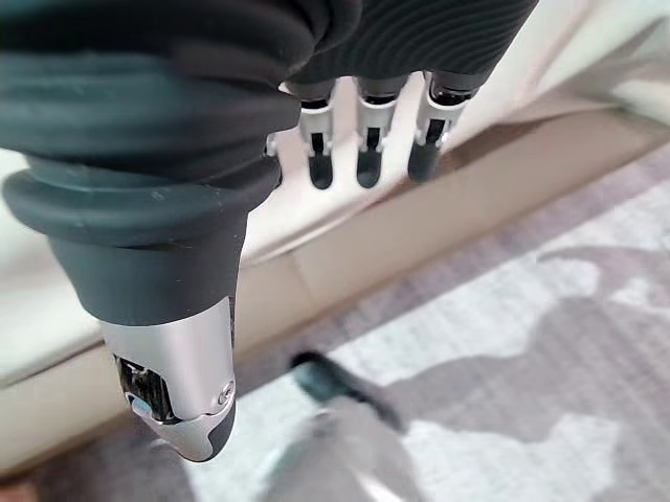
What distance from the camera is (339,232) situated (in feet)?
1.153

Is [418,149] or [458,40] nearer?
[458,40]

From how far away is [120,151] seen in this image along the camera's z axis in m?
0.044

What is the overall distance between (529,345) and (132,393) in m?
0.628

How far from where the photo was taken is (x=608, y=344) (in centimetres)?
54.7

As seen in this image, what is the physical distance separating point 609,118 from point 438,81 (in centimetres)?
39.5

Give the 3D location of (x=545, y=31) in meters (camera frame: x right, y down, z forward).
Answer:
(0.187, -0.195, 0.271)

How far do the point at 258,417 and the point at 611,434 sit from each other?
0.554m

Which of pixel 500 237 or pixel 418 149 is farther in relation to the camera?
pixel 500 237

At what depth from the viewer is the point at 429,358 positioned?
1.823 ft

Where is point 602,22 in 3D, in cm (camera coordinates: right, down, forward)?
(24.3, -21.0, 27.8)

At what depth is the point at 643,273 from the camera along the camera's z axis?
0.575 m

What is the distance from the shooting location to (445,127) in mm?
153

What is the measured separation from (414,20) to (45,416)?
0.451 m

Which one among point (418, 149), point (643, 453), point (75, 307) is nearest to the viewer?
point (418, 149)

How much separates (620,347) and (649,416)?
4.31 inches

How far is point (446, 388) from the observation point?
536 millimetres

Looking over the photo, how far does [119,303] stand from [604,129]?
20.02 inches

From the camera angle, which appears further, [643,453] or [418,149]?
[643,453]

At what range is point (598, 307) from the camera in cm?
56.5

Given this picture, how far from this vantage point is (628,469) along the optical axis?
0.482 m

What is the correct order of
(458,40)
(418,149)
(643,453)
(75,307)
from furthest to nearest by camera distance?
1. (643,453)
2. (75,307)
3. (418,149)
4. (458,40)

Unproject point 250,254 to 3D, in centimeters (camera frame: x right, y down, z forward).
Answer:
(-7.3, -1.1, 33.9)
